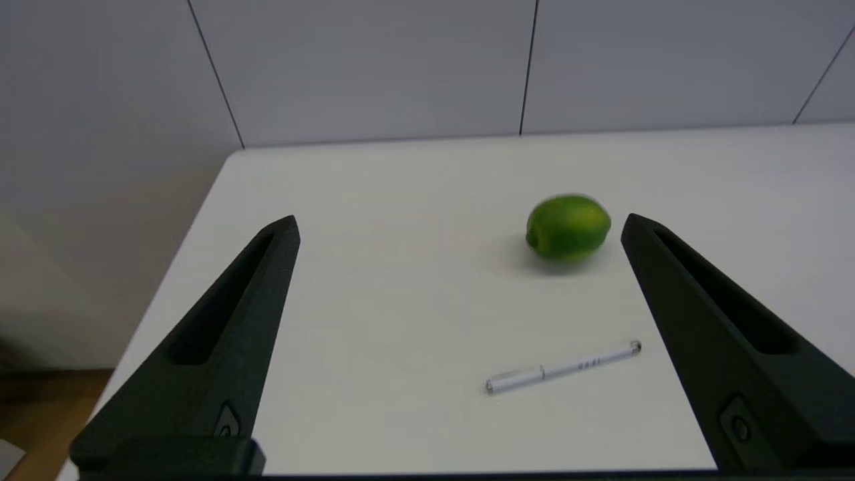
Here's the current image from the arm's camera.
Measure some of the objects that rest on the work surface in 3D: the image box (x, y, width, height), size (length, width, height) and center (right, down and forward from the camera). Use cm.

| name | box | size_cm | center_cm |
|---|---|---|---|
| green lime | [526, 194, 85, 67] | [7.5, 4.4, 6.5] | [13.7, -0.1, 42.3] |

